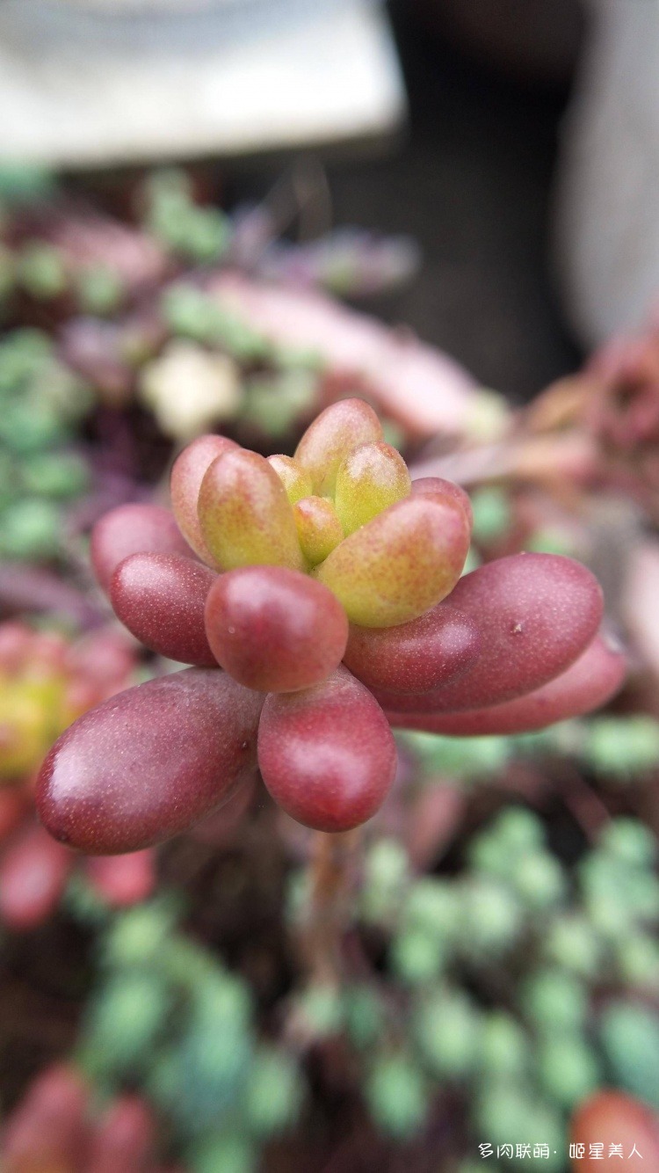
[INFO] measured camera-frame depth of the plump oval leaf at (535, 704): 7cm
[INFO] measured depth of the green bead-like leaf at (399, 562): 5cm
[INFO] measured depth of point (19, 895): 10cm
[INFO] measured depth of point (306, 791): 5cm
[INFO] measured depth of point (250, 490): 5cm
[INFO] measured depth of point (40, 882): 10cm
